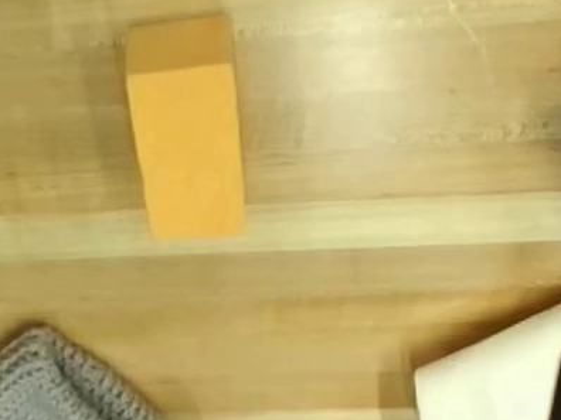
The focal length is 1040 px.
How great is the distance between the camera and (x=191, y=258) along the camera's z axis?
455mm

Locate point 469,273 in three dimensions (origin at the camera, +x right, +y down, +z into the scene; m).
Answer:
(0.080, 0.028, 0.477)

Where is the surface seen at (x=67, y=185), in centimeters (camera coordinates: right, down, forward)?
(-8.8, -1.0, 42.3)

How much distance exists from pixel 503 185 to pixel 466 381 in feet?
0.303

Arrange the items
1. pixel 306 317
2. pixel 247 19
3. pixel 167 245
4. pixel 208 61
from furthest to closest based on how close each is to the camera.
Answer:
pixel 306 317 → pixel 167 245 → pixel 247 19 → pixel 208 61

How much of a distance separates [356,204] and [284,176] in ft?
0.111

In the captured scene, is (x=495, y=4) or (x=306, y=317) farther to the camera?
(x=306, y=317)

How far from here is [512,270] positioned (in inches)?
18.81

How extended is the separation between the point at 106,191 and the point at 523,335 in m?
0.191

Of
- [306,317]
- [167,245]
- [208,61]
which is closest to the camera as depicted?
[208,61]

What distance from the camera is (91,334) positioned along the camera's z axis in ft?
1.560

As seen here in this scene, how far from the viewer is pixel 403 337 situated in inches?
19.57

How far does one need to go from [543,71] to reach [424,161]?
5.5 centimetres

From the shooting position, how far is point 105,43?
0.387 meters

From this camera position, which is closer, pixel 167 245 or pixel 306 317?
pixel 167 245

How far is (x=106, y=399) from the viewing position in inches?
18.87

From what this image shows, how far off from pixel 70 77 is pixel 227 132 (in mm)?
70

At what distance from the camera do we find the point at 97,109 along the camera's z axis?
40.3 cm

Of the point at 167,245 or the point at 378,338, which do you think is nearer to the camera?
the point at 167,245

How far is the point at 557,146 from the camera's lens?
1.441 feet

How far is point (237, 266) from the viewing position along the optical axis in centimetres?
46.2

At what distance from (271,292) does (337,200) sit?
2.25 inches

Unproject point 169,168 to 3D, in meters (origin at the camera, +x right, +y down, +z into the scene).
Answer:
(-0.040, -0.015, 0.377)
